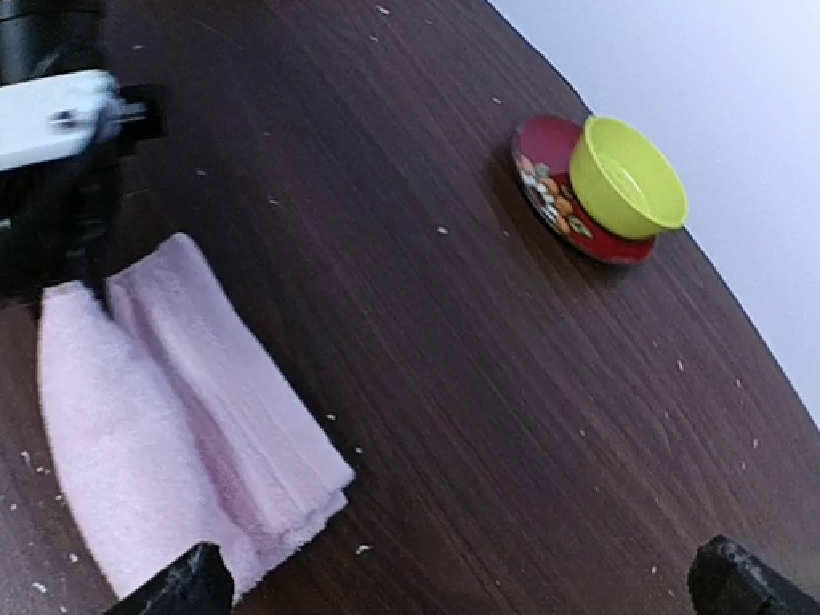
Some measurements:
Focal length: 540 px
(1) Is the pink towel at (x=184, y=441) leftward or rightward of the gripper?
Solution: Going by the photo, left.
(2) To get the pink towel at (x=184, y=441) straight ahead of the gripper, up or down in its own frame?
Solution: Move the gripper down.
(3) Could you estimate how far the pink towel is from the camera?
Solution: Around 17.3 centimetres.
